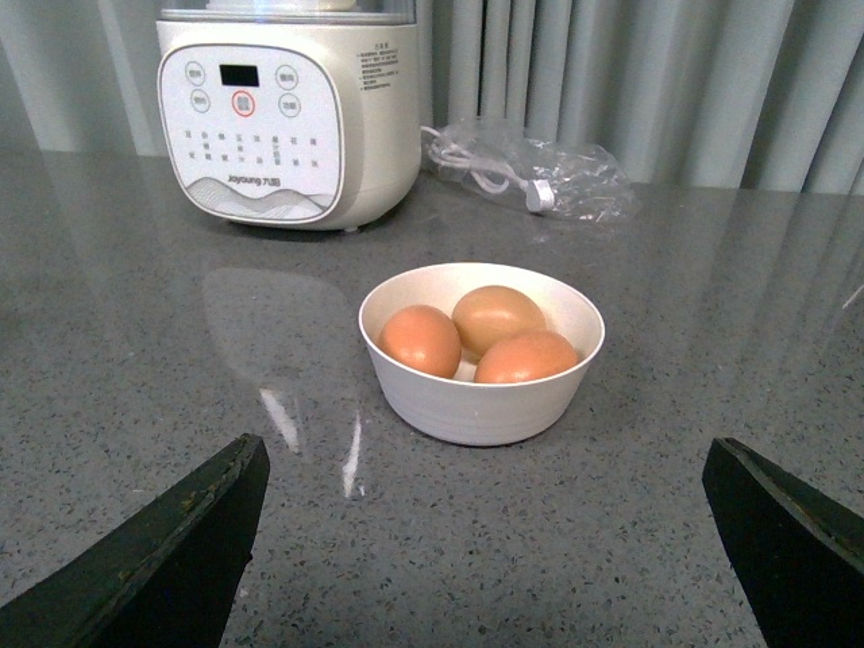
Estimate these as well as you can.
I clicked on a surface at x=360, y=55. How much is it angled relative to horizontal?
86°
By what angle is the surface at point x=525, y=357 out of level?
14°
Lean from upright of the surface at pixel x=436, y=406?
15°
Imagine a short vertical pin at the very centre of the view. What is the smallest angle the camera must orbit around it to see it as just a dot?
60°
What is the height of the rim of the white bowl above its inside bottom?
2 inches
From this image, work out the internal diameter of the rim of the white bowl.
4 inches
